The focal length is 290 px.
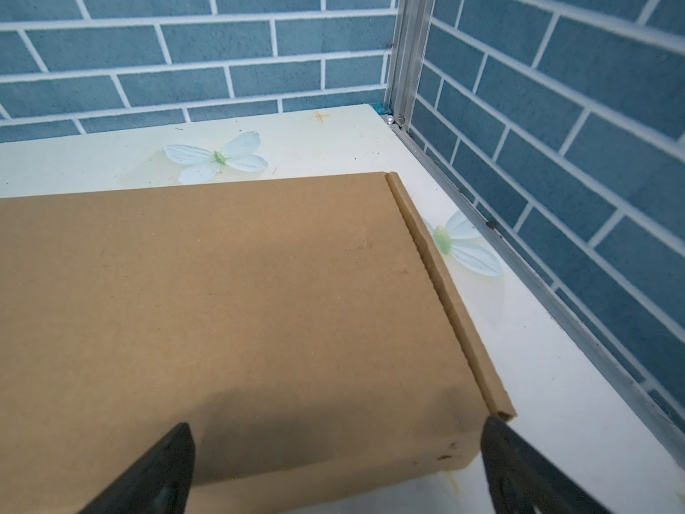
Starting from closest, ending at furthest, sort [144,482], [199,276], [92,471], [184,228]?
1. [144,482]
2. [92,471]
3. [199,276]
4. [184,228]

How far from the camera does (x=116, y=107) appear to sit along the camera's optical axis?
1.174 ft

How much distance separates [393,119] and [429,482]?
0.44 metres

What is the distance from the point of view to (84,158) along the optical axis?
0.30m

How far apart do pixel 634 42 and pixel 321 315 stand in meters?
0.26

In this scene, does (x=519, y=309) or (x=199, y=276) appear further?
(x=519, y=309)

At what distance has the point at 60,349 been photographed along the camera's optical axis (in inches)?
4.66

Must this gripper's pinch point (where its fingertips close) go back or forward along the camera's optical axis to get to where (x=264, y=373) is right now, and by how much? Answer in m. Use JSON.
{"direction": "forward", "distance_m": 0.026}

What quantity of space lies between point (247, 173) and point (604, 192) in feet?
1.02

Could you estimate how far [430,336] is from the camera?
0.14m

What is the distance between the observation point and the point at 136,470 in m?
0.07

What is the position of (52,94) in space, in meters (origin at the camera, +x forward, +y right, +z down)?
(0.329, -0.333, -0.174)

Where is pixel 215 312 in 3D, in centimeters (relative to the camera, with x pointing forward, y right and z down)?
(13.4, -6.0, 2.5)

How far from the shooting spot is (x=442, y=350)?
0.13 meters

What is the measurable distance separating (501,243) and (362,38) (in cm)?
31.0

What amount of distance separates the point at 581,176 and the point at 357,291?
225 mm

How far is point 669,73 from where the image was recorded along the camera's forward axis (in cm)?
18.9

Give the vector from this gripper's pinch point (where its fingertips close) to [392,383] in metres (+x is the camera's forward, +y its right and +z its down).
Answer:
(0.028, 0.025, -0.005)

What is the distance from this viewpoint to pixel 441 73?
1.265 feet

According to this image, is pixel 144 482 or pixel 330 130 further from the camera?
pixel 330 130

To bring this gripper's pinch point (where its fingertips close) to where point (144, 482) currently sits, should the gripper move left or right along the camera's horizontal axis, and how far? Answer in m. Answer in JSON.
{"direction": "left", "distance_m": 0.044}

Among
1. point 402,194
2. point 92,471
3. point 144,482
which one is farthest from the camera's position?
point 402,194

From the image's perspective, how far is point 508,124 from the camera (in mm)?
304

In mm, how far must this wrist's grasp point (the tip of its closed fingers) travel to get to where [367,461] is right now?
26

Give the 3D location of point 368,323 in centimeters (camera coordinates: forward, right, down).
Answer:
(13.7, 1.2, 3.0)

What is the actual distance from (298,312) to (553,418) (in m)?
0.16
